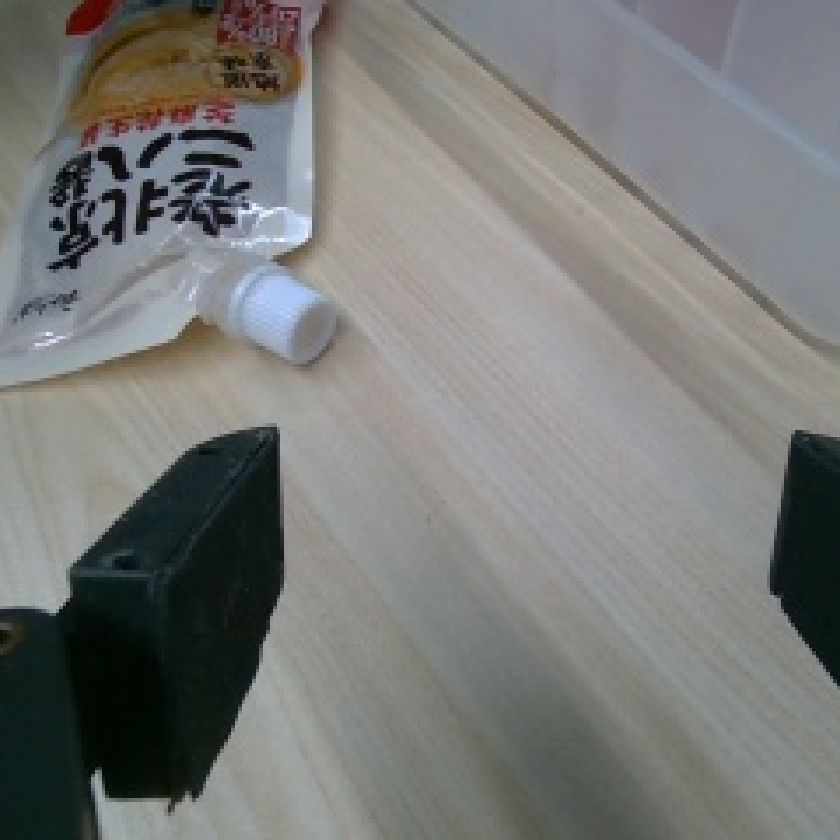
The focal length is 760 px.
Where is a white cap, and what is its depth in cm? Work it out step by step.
Pixel: (267, 309)
Endpoints: (232, 284), (323, 348)
Apparent span = √((323 − 232)² + (348 − 284)²) = 111 px
Physical span ≈ 2.6 cm
Depth = focal length × physical span / apparent span = 760 × 2.6 / 111 = 17.8 cm
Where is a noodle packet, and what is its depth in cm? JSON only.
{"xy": [162, 204], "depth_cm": 20.0}
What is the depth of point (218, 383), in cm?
18.2
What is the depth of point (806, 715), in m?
0.131
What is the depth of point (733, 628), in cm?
14.0
